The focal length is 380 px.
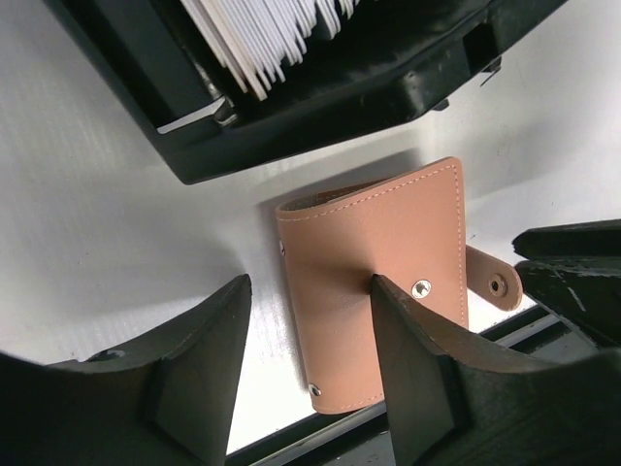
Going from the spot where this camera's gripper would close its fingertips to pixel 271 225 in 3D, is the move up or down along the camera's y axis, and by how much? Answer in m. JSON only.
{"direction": "up", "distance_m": 0.022}

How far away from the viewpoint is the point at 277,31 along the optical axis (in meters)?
0.07

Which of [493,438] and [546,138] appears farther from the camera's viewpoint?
[546,138]

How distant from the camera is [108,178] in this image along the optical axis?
118 mm

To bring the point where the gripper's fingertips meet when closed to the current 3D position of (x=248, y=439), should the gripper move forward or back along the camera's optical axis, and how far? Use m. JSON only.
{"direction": "forward", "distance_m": 0.033}

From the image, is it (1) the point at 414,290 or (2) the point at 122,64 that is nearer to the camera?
(2) the point at 122,64

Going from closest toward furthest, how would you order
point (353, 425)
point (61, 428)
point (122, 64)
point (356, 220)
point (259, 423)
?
point (61, 428) < point (122, 64) < point (356, 220) < point (259, 423) < point (353, 425)

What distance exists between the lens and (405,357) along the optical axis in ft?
0.31

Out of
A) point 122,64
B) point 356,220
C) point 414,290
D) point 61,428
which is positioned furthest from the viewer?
point 414,290

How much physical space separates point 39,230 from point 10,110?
0.115ft

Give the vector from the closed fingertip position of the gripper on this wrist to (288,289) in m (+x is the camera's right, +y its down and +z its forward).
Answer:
(-0.009, 0.004, 0.013)

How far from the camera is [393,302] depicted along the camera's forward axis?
11.1 cm

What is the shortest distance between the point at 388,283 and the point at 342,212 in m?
0.03

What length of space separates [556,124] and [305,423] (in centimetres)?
20.3

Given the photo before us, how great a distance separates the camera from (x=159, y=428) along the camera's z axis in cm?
6.3

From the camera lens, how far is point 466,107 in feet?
0.55

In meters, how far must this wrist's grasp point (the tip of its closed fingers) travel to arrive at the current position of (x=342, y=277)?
0.01

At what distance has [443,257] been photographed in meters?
0.16

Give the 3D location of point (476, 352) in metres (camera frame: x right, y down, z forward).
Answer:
(0.032, 0.022, 0.074)

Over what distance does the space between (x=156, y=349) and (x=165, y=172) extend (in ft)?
0.22

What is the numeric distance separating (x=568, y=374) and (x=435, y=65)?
0.05 meters

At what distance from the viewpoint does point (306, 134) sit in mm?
75

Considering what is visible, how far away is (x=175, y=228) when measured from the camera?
0.13 m

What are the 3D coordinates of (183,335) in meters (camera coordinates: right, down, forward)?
(-0.030, 0.022, 0.086)

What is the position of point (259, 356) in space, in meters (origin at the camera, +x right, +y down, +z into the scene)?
(-0.024, 0.052, 0.168)

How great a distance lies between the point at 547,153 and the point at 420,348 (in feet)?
0.56

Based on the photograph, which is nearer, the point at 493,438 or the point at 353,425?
the point at 493,438
